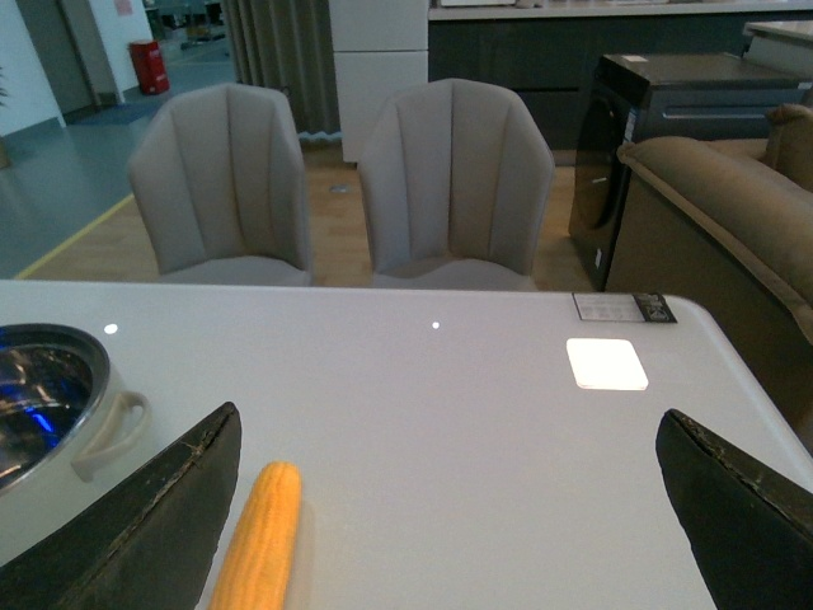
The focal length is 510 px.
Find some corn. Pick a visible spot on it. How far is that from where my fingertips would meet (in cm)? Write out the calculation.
Where the fingertips would meet: at (446, 424), depth ≈ 10.0 cm
Corn: at (261, 542), depth ≈ 38.4 cm
Ahead = object depth - fingertip depth = 38.4 - 10.0 = 28.4 cm
Right of the fingertips ≈ -11.9 cm
Down from the fingertips ≈ 15.4 cm
Distance = √(ahead² + right² + down²) = √(28.4² + (-11.9)² + 15.4²) = 34.4 cm
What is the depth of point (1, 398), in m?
0.45
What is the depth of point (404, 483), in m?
0.49
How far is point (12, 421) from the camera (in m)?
0.46
